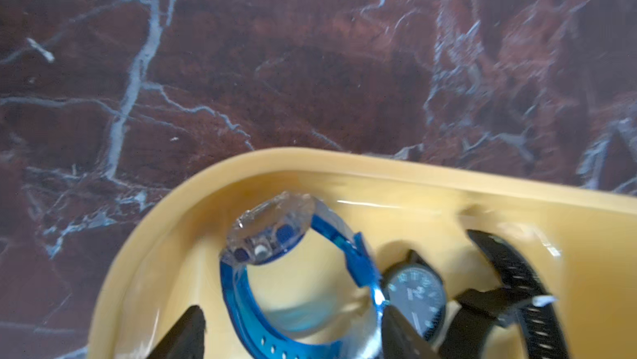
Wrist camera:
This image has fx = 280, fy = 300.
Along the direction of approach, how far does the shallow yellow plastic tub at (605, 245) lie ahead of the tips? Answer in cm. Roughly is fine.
I'd say 5 centimetres.
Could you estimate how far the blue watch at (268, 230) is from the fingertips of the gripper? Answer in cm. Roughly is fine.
3 centimetres from the fingertips.
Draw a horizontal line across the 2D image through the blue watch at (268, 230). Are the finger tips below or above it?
The finger tips appear below the blue watch at (268, 230) in the 2D image.
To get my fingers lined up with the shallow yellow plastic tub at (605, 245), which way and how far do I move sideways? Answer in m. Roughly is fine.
Estimate: 0.17 metres right.
